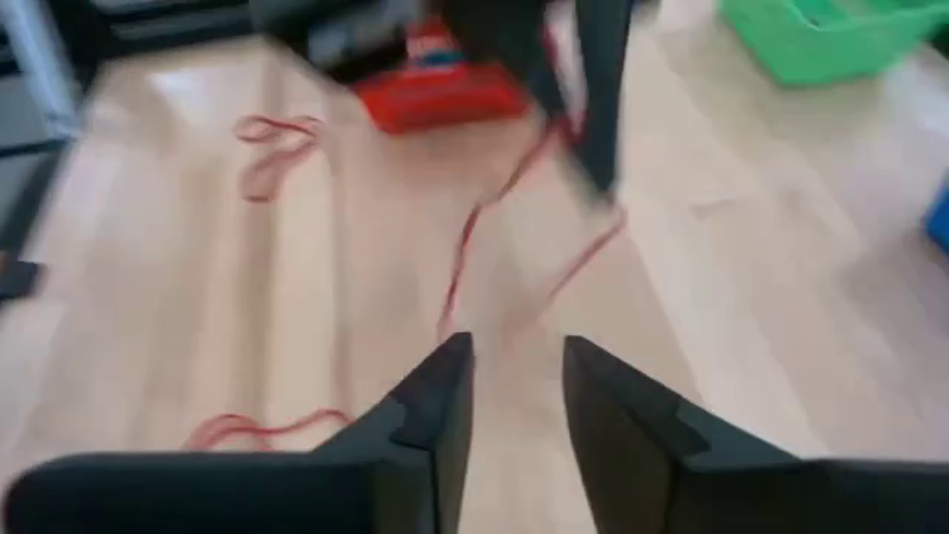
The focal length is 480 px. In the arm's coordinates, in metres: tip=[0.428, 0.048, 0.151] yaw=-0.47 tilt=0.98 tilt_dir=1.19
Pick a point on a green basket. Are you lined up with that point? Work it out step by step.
Green basket: at (822, 42)
Going straight down, the gripper lands at: (542, 487)
Offset right in the picture ≈ 0.220 m
Offset up in the picture ≈ 0.279 m
Picture right, in the arm's axes = (cos(yaw), sin(yaw)) = (cos(-0.47), sin(-0.47)) = (0.892, -0.453)
Picture up, in the arm's axes = (-sin(yaw), cos(yaw)) = (0.453, 0.892)
Move = offset right × picture right + offset up × picture up = 0.220 × (0.892, -0.453) + 0.279 × (0.453, 0.892) = (0.323, 0.149) m
Goal = tip + move = (0.428, 0.048) + (0.323, 0.149) = (0.751, 0.197) m
Distance to move = √(0.323² + 0.149²) = 0.356 m
Lined up (within 0.02 m)? 0.356 ≥ 0.02, so no
